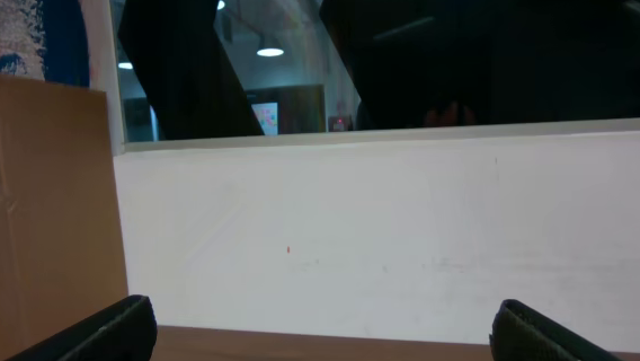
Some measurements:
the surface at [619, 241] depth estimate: 56.9 centimeters
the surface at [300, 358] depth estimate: 61.7 centimeters
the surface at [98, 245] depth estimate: 67.5 centimeters
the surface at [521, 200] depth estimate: 58.8 centimeters
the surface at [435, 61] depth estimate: 62.8 centimeters
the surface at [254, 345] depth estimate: 66.0 centimeters
